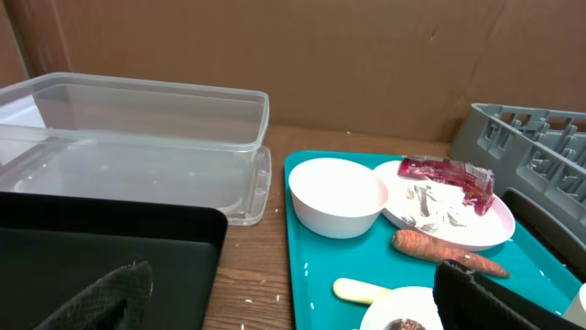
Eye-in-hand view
In image terms, is the red wrapper left of the end effector? Answer: no
In image terms, is the bowl at <339, 191> left of the end effector? Answer: no
What depth would a depth sensor at the camera report for the bowl at <339, 191> in centimeters? Round it. Don't use digits. Answer: forty centimetres
